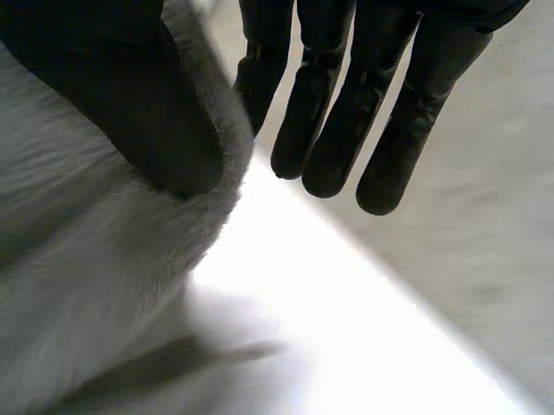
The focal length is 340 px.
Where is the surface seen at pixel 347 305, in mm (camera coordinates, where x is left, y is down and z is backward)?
(-73, 101, -341)

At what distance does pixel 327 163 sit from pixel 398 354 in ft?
0.873

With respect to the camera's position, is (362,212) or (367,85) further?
(362,212)

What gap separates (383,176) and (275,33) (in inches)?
2.75

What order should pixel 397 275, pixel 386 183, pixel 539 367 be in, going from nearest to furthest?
pixel 386 183, pixel 539 367, pixel 397 275

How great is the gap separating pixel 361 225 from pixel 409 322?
179mm

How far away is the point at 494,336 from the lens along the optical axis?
0.425 meters

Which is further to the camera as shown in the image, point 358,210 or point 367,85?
point 358,210

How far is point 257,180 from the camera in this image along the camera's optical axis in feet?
1.725

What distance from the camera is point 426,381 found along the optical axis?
12.00 inches

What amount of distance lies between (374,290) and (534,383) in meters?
0.213

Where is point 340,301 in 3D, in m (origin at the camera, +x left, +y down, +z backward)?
(-0.067, 0.097, -0.342)

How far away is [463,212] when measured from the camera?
0.455 m

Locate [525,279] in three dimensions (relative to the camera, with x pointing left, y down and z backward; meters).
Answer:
(-0.306, 0.091, -0.410)

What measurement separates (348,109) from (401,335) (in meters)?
0.307

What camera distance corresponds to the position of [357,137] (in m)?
0.126

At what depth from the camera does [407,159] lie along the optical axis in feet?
0.370

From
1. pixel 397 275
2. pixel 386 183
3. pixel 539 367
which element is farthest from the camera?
pixel 397 275

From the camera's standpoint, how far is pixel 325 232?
0.502 m

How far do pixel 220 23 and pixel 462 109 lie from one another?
0.560 metres

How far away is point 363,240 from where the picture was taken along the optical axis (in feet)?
1.762

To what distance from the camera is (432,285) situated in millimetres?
473

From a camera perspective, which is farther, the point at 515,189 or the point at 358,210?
the point at 358,210
